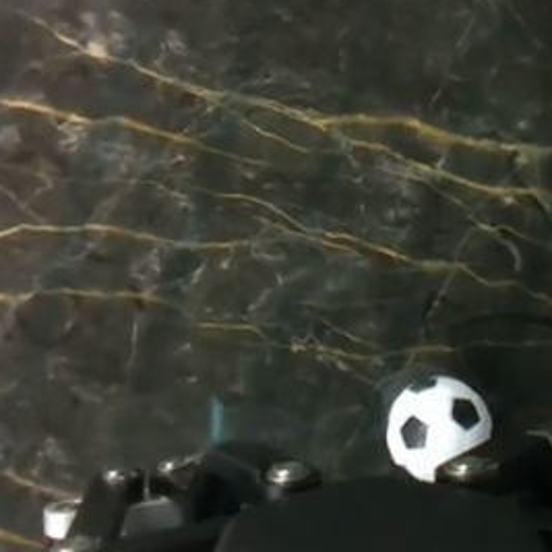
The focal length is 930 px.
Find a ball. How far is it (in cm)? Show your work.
Location: (441, 422)
Edge pixels: (391, 455), (474, 393)
Size in the image = sqrt((474 - 391)**2 + (455 - 393)**2) = 104 px
Actual size ~ 3.4 cm
Distance = focal length * actual size / size in the image = 930 * 3.4 / 104 = 30.4 cm
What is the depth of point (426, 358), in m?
0.33
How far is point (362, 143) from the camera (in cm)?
33.3
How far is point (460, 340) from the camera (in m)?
0.33
